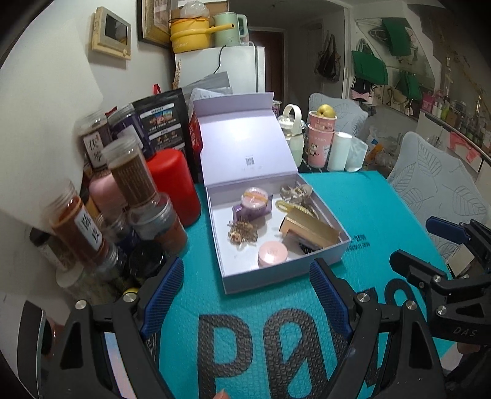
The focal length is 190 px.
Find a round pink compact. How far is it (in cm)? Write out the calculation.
Location: (273, 252)
Edges: (258, 253), (287, 253)
Span in pixels = 287 − 258 = 29 px
Real span ≈ 5.0 cm
Depth = focal length × real span ÷ span in pixels = 190 × 5.0 ÷ 29 = 32.8 cm
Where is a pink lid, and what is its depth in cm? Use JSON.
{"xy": [104, 191], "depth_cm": 25.5}
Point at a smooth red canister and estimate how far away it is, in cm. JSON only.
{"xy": [169, 171], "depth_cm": 31.3}
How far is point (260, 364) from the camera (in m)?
0.193
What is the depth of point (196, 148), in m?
0.443
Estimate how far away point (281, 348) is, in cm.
21.0
